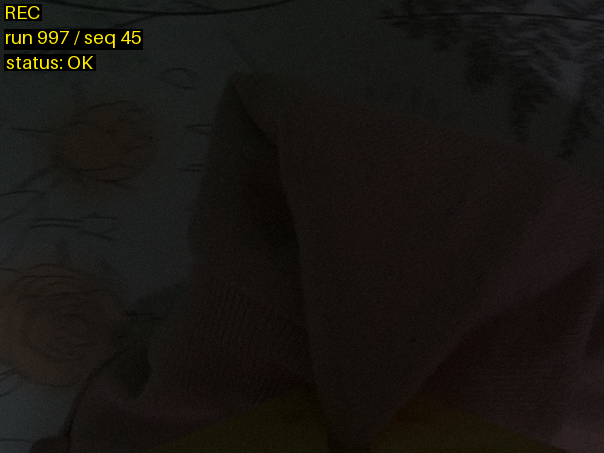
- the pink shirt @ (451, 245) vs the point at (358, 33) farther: the point at (358, 33)
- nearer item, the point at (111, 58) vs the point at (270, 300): the point at (270, 300)
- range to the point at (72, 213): 0.121 meters
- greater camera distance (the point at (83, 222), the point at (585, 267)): the point at (83, 222)
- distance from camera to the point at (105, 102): 0.118 meters
